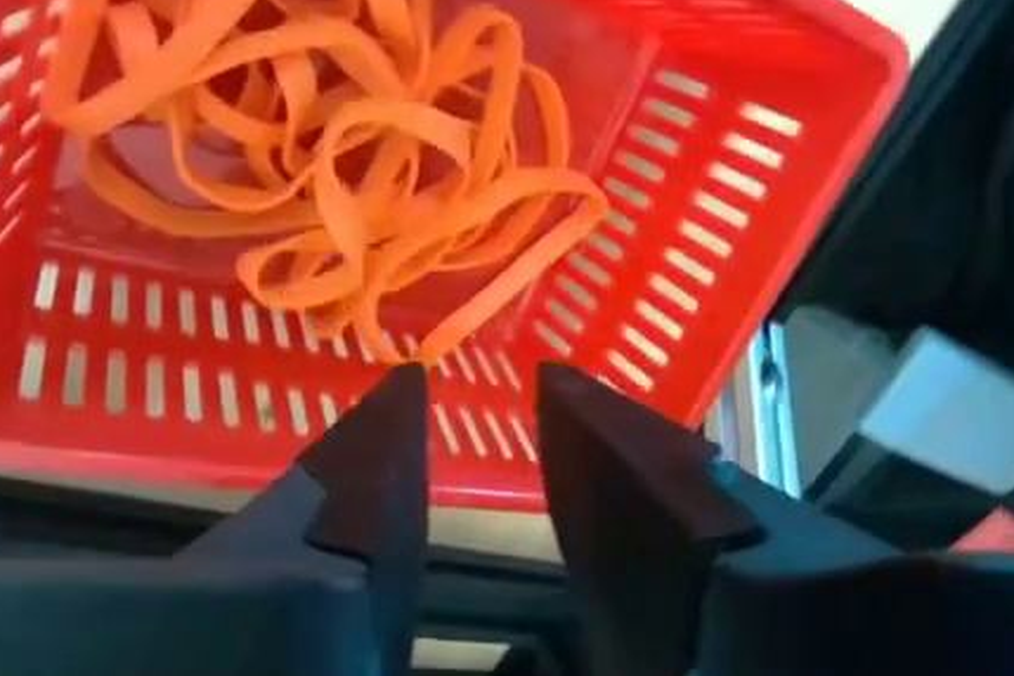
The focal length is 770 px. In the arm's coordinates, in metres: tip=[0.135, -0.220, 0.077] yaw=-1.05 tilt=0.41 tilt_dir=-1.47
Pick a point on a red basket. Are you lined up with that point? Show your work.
Red basket: at (235, 393)
Going straight down, the gripper lands at: (359, 244)
Offset right in the image ~ -0.028 m
Offset up in the image ~ -0.023 m
Image right, in the arm's axes = (cos(yaw), sin(yaw)) = (cos(-1.05), sin(-1.05)) = (0.498, -0.867)
Image up, in the arm's axes = (-sin(yaw), cos(yaw)) = (0.867, 0.498)
Move = offset right * image right + offset up * image up = -0.028 * (0.498, -0.867) + (-0.023) * (0.867, 0.498) = (-0.034, 0.013) m
New position = tip + move = (0.135, -0.220) + (-0.034, 0.013) = (0.101, -0.207) m
Distance to move = sqrt((-0.034)**2 + 0.013**2) = 0.036 m
Lined up (within 0.02 m)? 0.036 >= 0.02, so no
